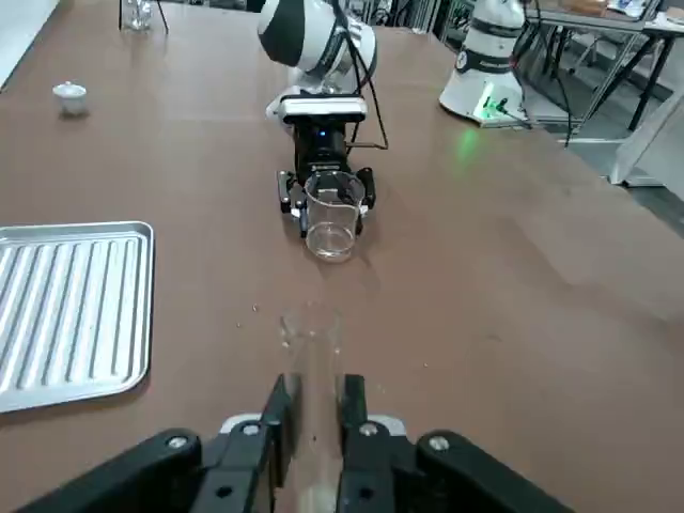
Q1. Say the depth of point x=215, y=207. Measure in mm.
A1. 623 mm

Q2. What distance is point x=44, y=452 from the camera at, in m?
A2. 0.353 m

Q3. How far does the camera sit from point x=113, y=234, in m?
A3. 0.543 m

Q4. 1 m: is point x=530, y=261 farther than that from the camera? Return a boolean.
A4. False

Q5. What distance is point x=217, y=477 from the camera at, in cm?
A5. 8.3 cm

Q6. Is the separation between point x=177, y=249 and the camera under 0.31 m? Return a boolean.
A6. False

